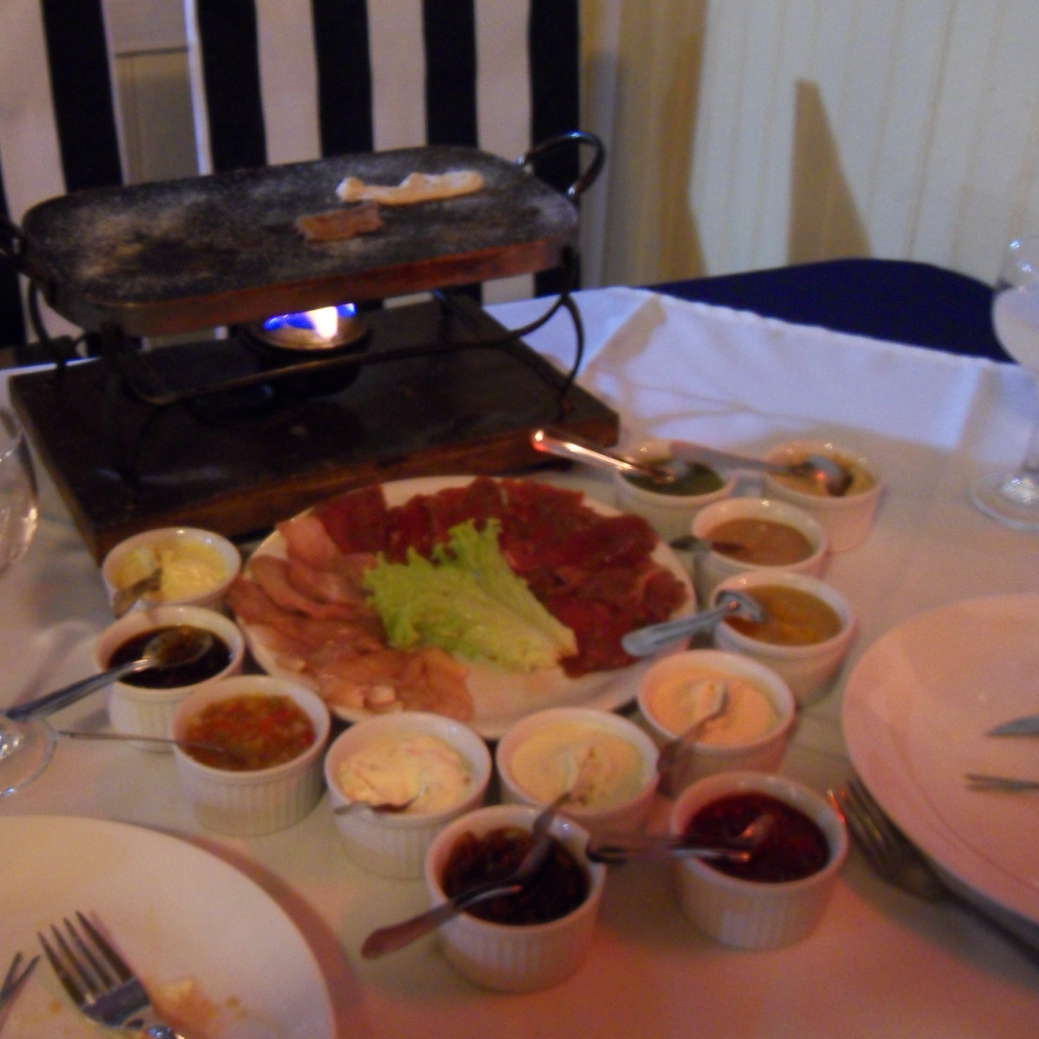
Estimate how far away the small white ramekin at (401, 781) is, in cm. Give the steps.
Opposite edges: (325, 772), (492, 772)
Physical span ≈ 7.8 cm
Span in the image = 492 - 325 = 167 px
Focal length ≈ 1510 px
Depth = focal length × physical span / span in the image = 1510 × 7.8 / 167 = 70.5 cm
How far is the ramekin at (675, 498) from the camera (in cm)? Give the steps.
Opposite edges: (639, 445), (715, 502)
Physical span ≈ 5.9 cm
Span in the image = √((715 - 639)² + (502 - 445)²) = 95 px
Depth = focal length × physical span / span in the image = 1510 × 5.9 / 95 = 93.8 cm
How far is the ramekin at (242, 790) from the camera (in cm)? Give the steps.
Opposite edges: (251, 675), (251, 836)
Physical span ≈ 7.2 cm
Span in the image = 836 - 675 = 161 px
Depth = focal length × physical span / span in the image = 1510 × 7.2 / 161 = 67.5 cm
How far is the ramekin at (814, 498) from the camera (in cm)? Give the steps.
Opposite edges: (763, 492), (882, 492)
Physical span ≈ 7.4 cm
Span in the image = 882 - 763 = 119 px
Depth = focal length × physical span / span in the image = 1510 × 7.4 / 119 = 93.9 cm
